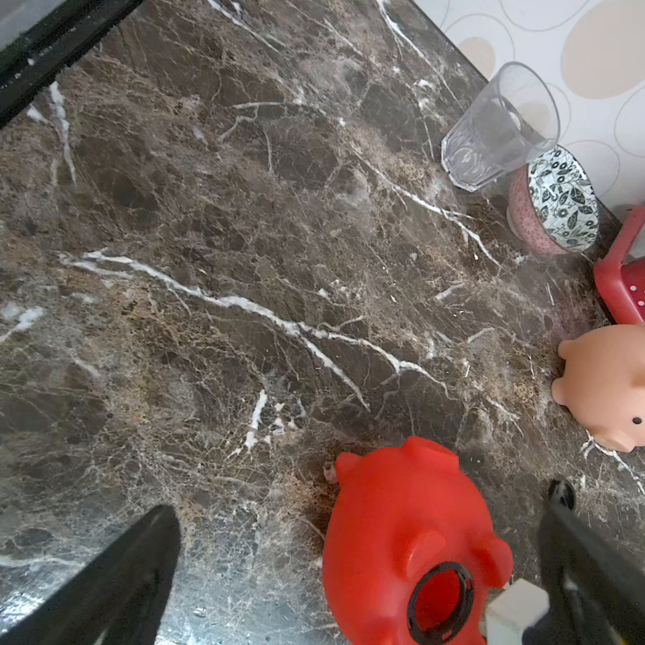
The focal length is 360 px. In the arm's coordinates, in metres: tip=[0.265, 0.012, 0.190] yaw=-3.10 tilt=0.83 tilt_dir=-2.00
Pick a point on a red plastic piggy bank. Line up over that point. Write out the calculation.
Red plastic piggy bank: at (417, 556)
Spot straight below the gripper: (242, 461)
Error right in the picture ≈ 0.078 m
Error up in the picture ≈ -0.041 m
Picture right, in the arm's axes = (cos(yaw), sin(yaw)) = (cos(-3.10), sin(-3.10)) = (-0.999, -0.042)
Picture up, in the arm's axes = (-sin(yaw), cos(yaw)) = (0.042, -0.999)
Move = error right × picture right + error up × picture up = 0.078 × (-0.999, -0.042) + (-0.041) × (0.042, -0.999) = (-0.080, 0.038) m
Target = tip + move = (0.265, 0.012) + (-0.080, 0.038) = (0.185, 0.050) m
Distance to move = √((-0.080)² + 0.038²) = 0.089 m
Already lined up (within 0.02 m)? 0.089 ≥ 0.02, so no
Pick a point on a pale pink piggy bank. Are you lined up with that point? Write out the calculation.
Pale pink piggy bank: at (621, 388)
Spot straight below the gripper: (242, 461)
Error right in the picture ≈ 0.326 m
Error up in the picture ≈ 0.050 m
Picture right, in the arm's axes = (cos(yaw), sin(yaw)) = (cos(-3.10), sin(-3.10)) = (-0.999, -0.042)
Picture up, in the arm's axes = (-sin(yaw), cos(yaw)) = (0.042, -0.999)
Move = error right × picture right + error up × picture up = 0.326 × (-0.999, -0.042) + 0.050 × (0.042, -0.999) = (-0.324, -0.064) m
Target = tip + move = (0.265, 0.012) + (-0.324, -0.064) = (-0.059, -0.052) m
Distance to move = √((-0.324)² + (-0.064)²) = 0.330 m
Lined up (within 0.02 m)? 0.330 ≥ 0.02, so no
